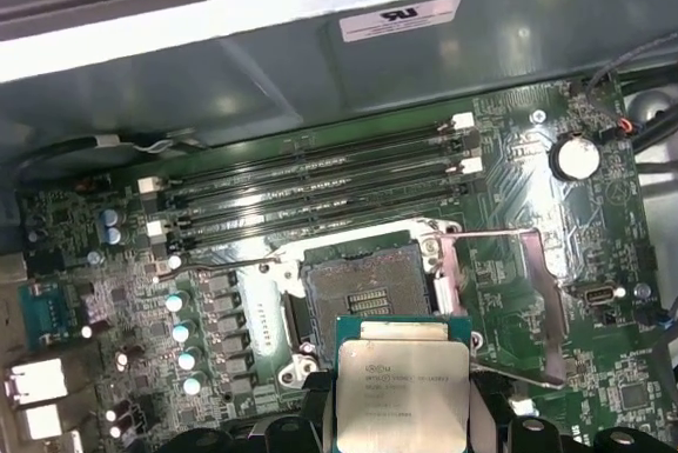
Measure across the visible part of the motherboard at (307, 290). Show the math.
True size ≈ 30.9 cm
Opposite edges: (24, 320), (652, 255)
Apparent size = √((652 - 24)² + (320 - 255)²) = 631 px
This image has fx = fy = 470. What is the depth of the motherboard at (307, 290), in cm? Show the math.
Distance from the camera = focal length × true size / apparent size = 470 × 30.9 / 631 = 23.0 cm
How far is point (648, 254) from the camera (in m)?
0.229
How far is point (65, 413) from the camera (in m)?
0.211
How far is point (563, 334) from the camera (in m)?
0.234
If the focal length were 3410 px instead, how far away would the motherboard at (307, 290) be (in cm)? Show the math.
Distance from the camera = focal length × true size / apparent size = 3410 × 30.9 / 631 = 167.0 cm
